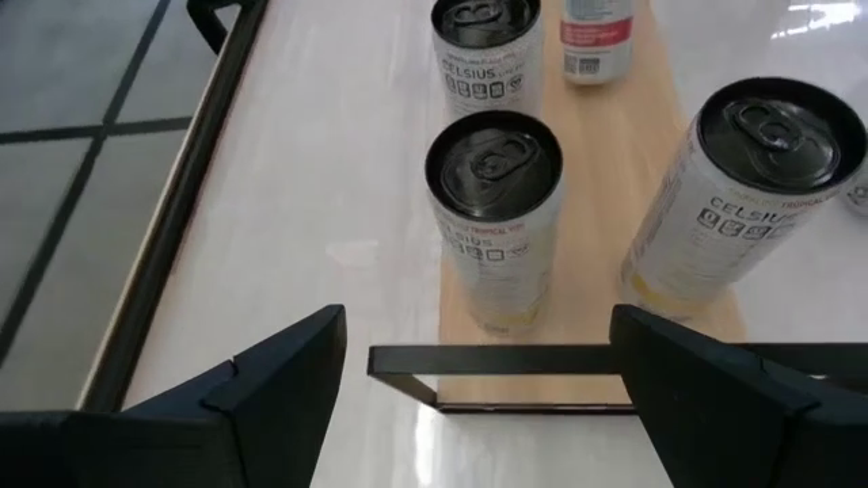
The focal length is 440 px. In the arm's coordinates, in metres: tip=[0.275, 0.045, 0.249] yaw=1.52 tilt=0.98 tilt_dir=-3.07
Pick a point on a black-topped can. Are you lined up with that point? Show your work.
Black-topped can: at (495, 161)
Going straight down, the gripper lands at: (518, 472)
Gap right in the picture ≈ 0.009 m (measured parallel to the ground, though from here the point appears left of the landing spot)
Gap up in the picture ≈ 0.083 m
Picture right, in the arm's axes = (cos(yaw), sin(yaw)) = (cos(1.52), sin(1.52)) = (0.051, 0.999)
Picture up, in the arm's axes = (-sin(yaw), cos(yaw)) = (-0.999, 0.051)
Move = gap right · picture right + gap up · picture up = 0.009 · (0.051, 0.999) + 0.083 · (-0.999, 0.051) = (-0.082, 0.013) m
Target = tip + move = (0.275, 0.045) + (-0.082, 0.013) = (0.193, 0.058) m
Distance to move = √((-0.082)² + 0.013²) = 0.083 m
Lined up (within 0.02 m)? 0.083 ≥ 0.02, so no
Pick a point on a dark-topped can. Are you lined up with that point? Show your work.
Dark-topped can: at (486, 29)
Going straight down, the gripper lands at: (518, 472)
Gap right in the picture ≈ 0.011 m (measured parallel to the ground, though from here the point appears left of the landing spot)
Gap up in the picture ≈ 0.159 m
Picture right, in the arm's axes = (cos(yaw), sin(yaw)) = (cos(1.52), sin(1.52)) = (0.051, 0.999)
Picture up, in the arm's axes = (-sin(yaw), cos(yaw)) = (-0.999, 0.051)
Move = gap right · picture right + gap up · picture up = 0.011 · (0.051, 0.999) + 0.159 · (-0.999, 0.051) = (-0.158, 0.019) m
Target = tip + move = (0.275, 0.045) + (-0.158, 0.019) = (0.117, 0.064) m
Distance to move = √((-0.158)² + 0.019²) = 0.159 m
Lined up (within 0.02 m)? 0.159 ≥ 0.02, so no
